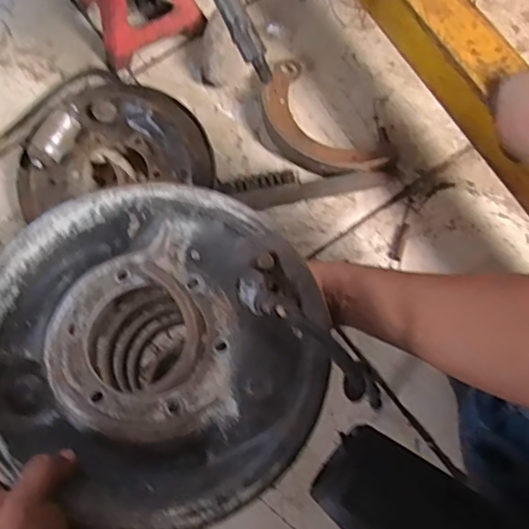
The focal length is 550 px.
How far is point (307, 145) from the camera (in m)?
0.797
